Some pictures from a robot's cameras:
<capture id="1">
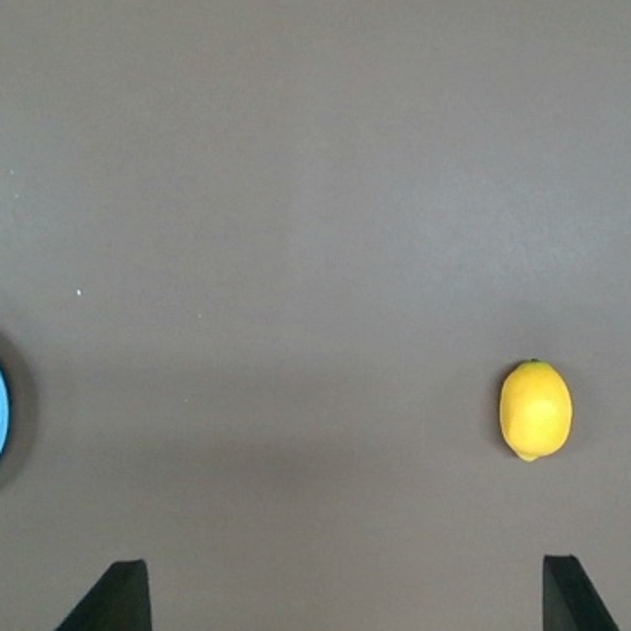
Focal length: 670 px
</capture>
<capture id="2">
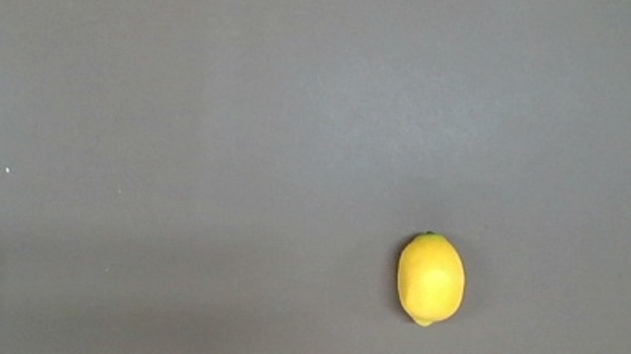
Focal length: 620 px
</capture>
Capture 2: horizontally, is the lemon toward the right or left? right
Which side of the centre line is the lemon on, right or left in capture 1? right
